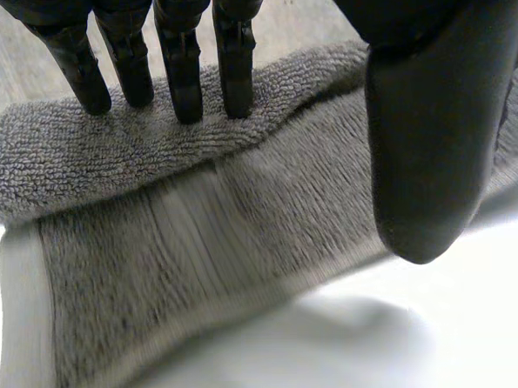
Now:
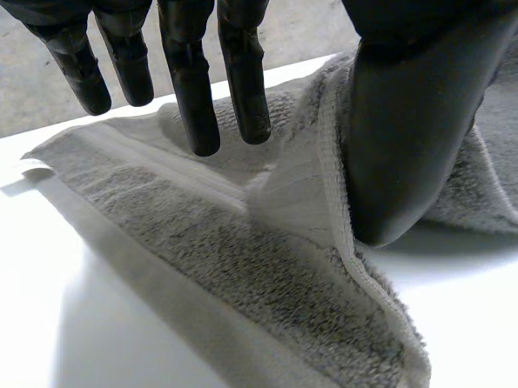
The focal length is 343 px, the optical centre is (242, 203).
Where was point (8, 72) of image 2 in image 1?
out of view
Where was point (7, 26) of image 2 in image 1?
out of view
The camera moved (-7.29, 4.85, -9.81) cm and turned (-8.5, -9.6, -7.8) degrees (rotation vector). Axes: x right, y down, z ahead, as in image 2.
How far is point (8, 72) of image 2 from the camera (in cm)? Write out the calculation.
Match in image 1: out of view, so can't triangulate
Depth ≈ 56.0 cm
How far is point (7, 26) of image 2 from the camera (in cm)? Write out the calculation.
Match in image 1: out of view, so can't triangulate
Depth ≈ 53.9 cm
